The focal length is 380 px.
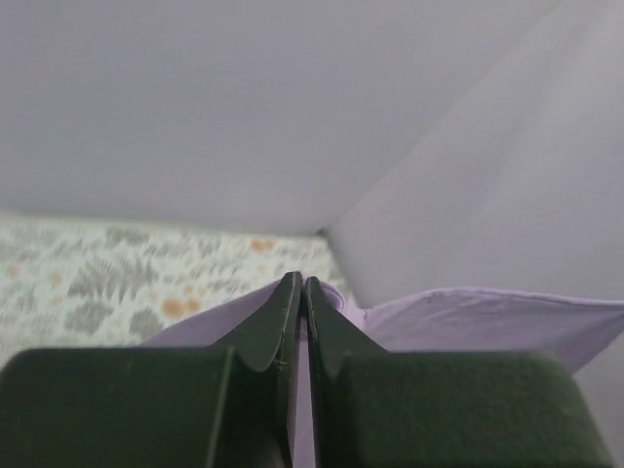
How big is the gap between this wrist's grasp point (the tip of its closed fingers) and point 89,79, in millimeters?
519

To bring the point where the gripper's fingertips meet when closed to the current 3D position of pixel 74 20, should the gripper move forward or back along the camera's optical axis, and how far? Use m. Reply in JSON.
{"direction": "forward", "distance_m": 0.301}

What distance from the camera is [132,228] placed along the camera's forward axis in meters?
0.75

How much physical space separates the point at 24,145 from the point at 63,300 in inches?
9.43

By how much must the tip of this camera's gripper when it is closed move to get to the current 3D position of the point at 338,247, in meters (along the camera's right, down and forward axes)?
(0.103, 0.010, 0.979)

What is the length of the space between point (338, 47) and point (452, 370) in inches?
26.86

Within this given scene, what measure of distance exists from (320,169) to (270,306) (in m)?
0.80

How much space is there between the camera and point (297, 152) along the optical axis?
80.7 centimetres

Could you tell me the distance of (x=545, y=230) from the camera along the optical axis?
0.74m

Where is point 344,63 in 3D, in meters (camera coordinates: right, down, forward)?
(0.070, -0.302, 0.661)

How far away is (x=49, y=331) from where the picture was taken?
557 millimetres

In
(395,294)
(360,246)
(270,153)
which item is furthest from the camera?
(360,246)

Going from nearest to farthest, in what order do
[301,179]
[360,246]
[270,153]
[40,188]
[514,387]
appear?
1. [514,387]
2. [40,188]
3. [270,153]
4. [301,179]
5. [360,246]

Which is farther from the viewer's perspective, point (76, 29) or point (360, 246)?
point (360, 246)

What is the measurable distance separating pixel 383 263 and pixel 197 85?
646 mm

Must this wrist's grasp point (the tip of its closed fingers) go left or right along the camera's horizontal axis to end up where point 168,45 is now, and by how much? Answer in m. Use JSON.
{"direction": "left", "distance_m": 0.184}

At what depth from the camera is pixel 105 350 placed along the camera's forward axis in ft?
0.11

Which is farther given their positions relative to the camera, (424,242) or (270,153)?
(424,242)

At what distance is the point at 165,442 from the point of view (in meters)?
0.03

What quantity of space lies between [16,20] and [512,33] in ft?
2.72

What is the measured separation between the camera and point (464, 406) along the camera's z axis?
31mm

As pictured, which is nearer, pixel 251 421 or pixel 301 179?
pixel 251 421

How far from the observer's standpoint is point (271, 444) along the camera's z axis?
0.06 meters

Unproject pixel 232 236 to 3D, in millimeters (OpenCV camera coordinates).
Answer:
(-170, -3, 906)

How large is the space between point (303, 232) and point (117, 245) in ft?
1.75

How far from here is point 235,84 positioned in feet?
2.00

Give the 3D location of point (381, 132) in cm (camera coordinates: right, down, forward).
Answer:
(17.4, -23.8, 86.1)
